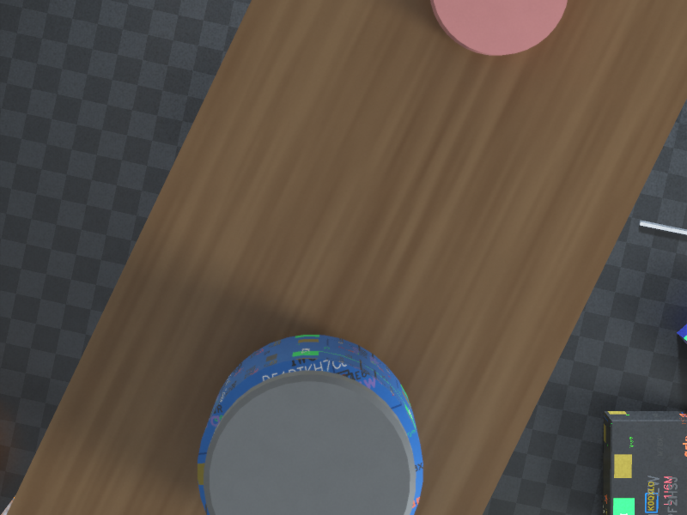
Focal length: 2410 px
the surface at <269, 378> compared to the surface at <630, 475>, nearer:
The surface at <269, 378>
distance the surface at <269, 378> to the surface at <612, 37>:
186 millimeters
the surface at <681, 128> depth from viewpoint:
1408 millimeters
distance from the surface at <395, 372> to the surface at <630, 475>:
536 millimeters
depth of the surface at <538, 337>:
877 millimeters
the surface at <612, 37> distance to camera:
869 millimeters
